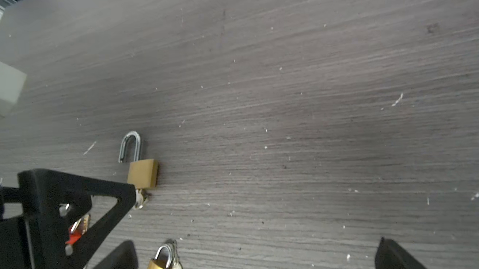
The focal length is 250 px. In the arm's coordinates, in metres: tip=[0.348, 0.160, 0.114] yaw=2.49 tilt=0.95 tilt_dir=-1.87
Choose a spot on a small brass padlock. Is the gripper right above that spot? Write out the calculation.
Small brass padlock: pixel (163, 268)
Spot straight below the gripper: (316, 237)
Offset right in the image ≈ -0.130 m
Offset up in the image ≈ -0.024 m
Image right, in the arm's axes = (cos(yaw), sin(yaw)) = (cos(2.49), sin(2.49)) = (-0.795, 0.606)
Image up, in the arm's axes = (-sin(yaw), cos(yaw)) = (-0.606, -0.795)
Move = offset right · image right + offset up · image up = -0.130 · (-0.795, 0.606) + (-0.024) · (-0.606, -0.795) = (0.118, -0.060) m
Goal = tip + move = (0.348, 0.160) + (0.118, -0.060) = (0.466, 0.100) m
Distance to move = √(0.118² + (-0.060)²) = 0.132 m
Lined up (within 0.02 m)? 0.132 ≥ 0.02, so no
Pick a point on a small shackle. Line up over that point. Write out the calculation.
Small shackle: pixel (134, 134)
Spot straight below the gripper: (316, 237)
Offset right in the image ≈ -0.197 m
Offset up in the image ≈ 0.097 m
Image right, in the arm's axes = (cos(yaw), sin(yaw)) = (cos(2.49), sin(2.49)) = (-0.795, 0.606)
Image up, in the arm's axes = (-sin(yaw), cos(yaw)) = (-0.606, -0.795)
Move = offset right · image right + offset up · image up = -0.197 · (-0.795, 0.606) + 0.097 · (-0.606, -0.795) = (0.098, -0.196) m
Goal = tip + move = (0.348, 0.160) + (0.098, -0.196) = (0.446, -0.036) m
Distance to move = √(0.098² + (-0.196)²) = 0.219 m
Lined up to begin with (within 0.02 m)? 0.219 ≥ 0.02, so no
